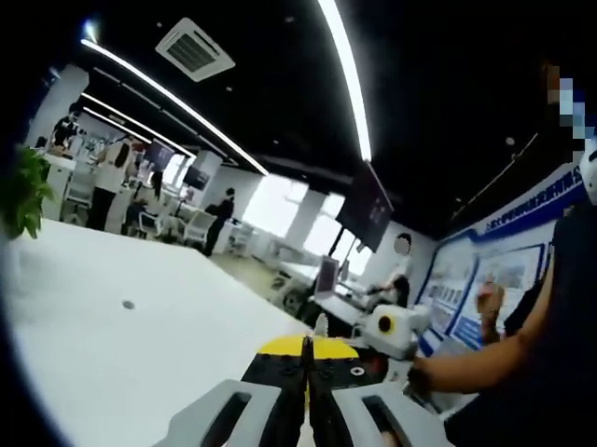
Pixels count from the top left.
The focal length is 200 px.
The point at (164,157) vs the point at (273,191), which is nearer the lens? Answer in JSON. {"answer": "point at (164,157)"}
The point at (158,196) vs the point at (348,320), which is nearer the lens? Answer in JSON. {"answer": "point at (348,320)"}
The point at (252,183) vs the point at (202,130), which is nearer the lens? Answer in JSON. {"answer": "point at (202,130)"}
Distance, the point at (288,197) to the point at (348,320)? Use metres. Answer in JSON. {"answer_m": 4.74}
Please tell me the depth of the point at (288,197) as seen from the camera. Use metres. Answer in JSON. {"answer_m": 5.30}
Roughly how far is the point at (158,196) from the point at (164,157) in the actual scene? Use metres. Answer in JSON. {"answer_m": 0.84}
